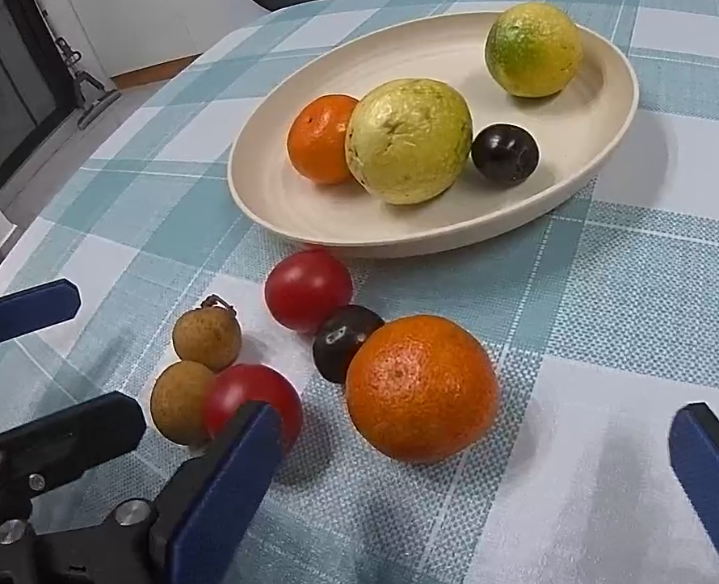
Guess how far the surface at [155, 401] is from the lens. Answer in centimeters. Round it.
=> approx. 16 centimeters
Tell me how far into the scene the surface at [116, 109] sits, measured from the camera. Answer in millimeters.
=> approx. 2019 millimeters
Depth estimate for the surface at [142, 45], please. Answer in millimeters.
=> approx. 1832 millimeters
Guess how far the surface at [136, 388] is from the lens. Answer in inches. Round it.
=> approx. 8 inches
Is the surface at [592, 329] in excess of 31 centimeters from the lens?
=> no
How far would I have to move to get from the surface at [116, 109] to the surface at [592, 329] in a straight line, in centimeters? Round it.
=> approx. 240 centimeters
